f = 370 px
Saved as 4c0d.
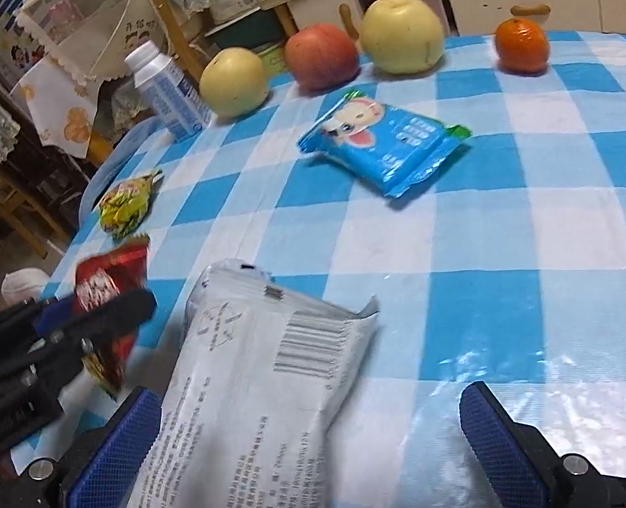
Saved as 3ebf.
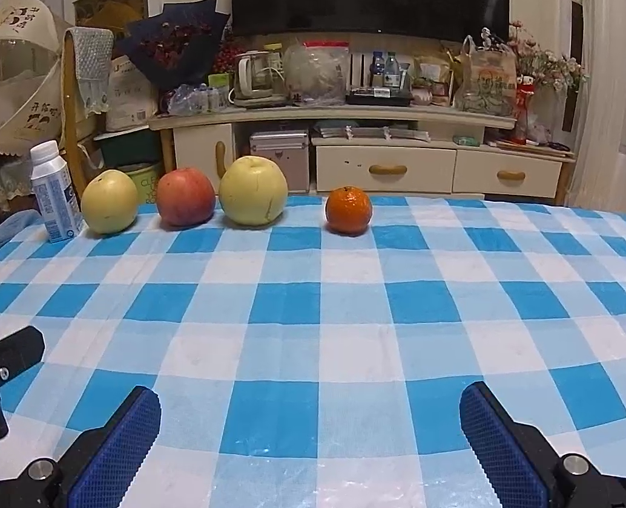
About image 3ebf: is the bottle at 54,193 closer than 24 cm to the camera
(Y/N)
N
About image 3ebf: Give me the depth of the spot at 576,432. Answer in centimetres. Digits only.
17.5
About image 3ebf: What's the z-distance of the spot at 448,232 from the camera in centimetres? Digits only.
40.8
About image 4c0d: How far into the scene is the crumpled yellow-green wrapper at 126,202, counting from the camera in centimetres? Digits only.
32.4
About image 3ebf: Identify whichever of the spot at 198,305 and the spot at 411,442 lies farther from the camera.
spot at 198,305
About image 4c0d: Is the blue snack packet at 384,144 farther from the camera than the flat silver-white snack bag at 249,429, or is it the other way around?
blue snack packet
